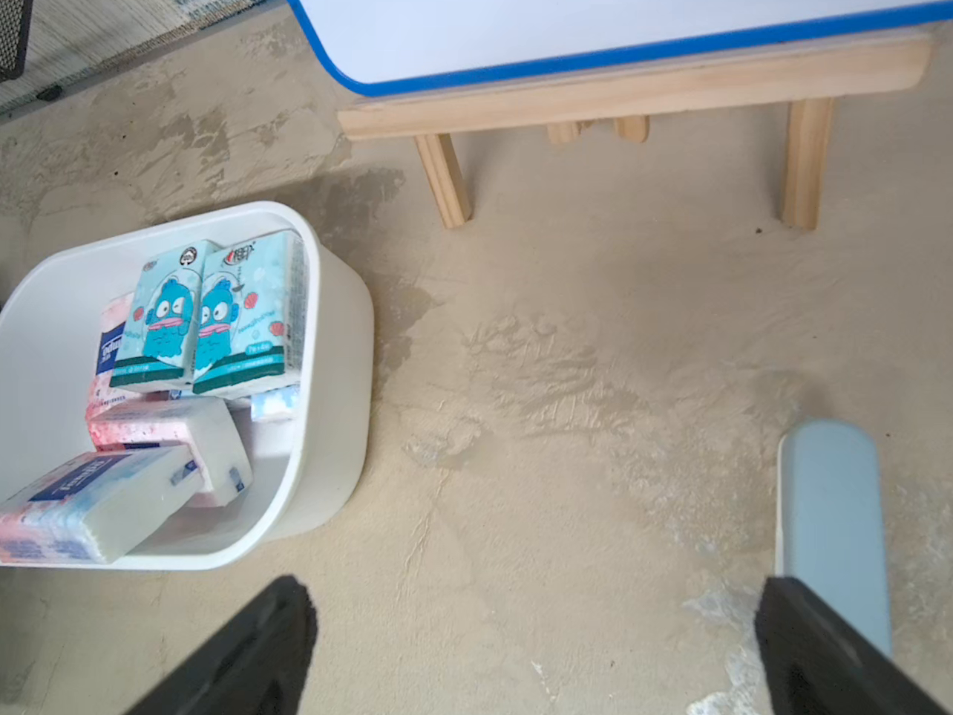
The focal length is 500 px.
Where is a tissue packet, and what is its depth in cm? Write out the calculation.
Pixel: (153, 358)
Edge pixels: (148, 390), (177, 248)
Size in pixels = √((177 - 148)² + (390 - 248)²) = 145 px
Physical size ≈ 7.8 cm
Depth = focal length · physical size / size in pixels = 500 · 7.8 / 145 = 26.9 cm
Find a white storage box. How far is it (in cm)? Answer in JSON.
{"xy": [24, 429], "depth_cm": 29.9}
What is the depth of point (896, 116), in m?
0.236
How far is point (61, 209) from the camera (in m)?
0.442
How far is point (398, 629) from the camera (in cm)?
24.7
